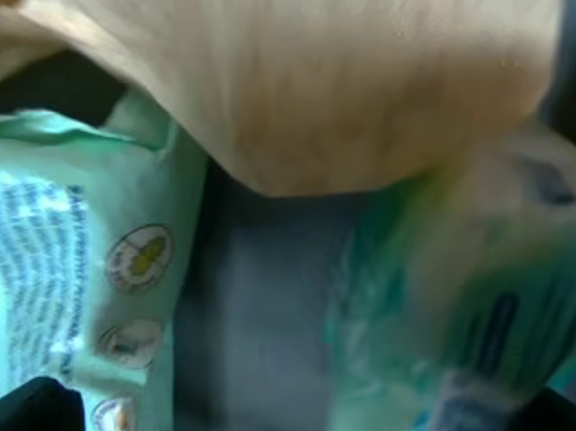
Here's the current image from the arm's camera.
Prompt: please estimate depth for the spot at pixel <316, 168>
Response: 81 mm.

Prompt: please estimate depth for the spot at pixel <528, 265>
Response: 71 mm.

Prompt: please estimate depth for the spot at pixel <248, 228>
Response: 128 mm.

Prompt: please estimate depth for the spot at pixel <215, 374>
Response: 143 mm.

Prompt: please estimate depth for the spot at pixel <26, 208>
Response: 90 mm.

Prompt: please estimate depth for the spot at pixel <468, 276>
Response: 73 mm.

